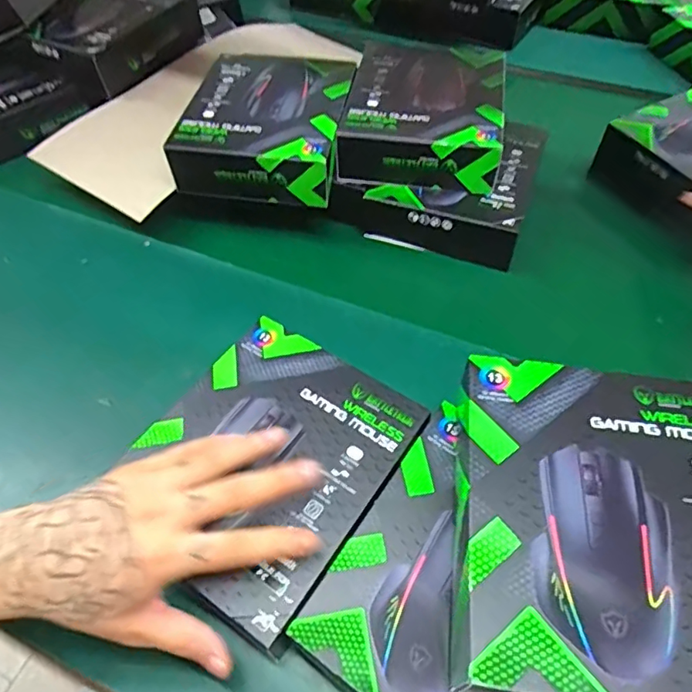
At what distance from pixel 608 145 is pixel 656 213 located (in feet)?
0.340

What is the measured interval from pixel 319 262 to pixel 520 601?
41.2 cm

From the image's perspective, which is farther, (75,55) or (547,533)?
(75,55)

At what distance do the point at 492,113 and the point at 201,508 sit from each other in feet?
1.480

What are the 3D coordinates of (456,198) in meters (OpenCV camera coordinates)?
(0.110, -0.148, 0.532)

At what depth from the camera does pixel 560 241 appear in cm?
56.5

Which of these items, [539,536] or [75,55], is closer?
[539,536]

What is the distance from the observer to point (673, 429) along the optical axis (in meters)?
0.313

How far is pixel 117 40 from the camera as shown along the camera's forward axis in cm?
63.0

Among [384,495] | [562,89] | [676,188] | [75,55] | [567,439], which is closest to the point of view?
[567,439]

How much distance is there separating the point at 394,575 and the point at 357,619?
0.032 metres

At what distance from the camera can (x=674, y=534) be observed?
0.911 ft

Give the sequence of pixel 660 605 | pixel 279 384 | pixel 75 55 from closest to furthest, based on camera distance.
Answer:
pixel 660 605
pixel 279 384
pixel 75 55

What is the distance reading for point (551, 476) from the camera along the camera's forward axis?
0.295m

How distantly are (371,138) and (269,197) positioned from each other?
0.113 meters

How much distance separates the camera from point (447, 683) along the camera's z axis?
0.938ft

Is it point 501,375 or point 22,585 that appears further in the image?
point 501,375

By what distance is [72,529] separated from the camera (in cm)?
28.4

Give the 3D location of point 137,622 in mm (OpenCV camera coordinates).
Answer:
(-113, 150, 289)

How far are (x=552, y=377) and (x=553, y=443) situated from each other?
0.047 meters

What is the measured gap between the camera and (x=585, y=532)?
0.909 ft

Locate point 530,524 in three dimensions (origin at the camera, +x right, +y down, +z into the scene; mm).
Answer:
(96, 93, 279)

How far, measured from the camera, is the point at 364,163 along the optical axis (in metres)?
0.529
